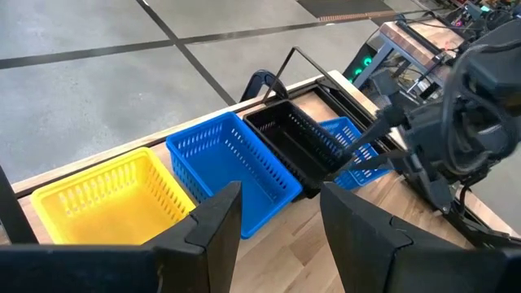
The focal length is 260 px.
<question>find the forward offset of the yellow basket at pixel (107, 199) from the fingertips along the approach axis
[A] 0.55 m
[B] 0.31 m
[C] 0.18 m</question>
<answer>C</answer>
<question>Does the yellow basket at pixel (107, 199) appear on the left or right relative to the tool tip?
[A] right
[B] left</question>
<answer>B</answer>
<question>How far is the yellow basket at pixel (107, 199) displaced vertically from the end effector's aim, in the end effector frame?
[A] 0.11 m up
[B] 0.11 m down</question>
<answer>B</answer>
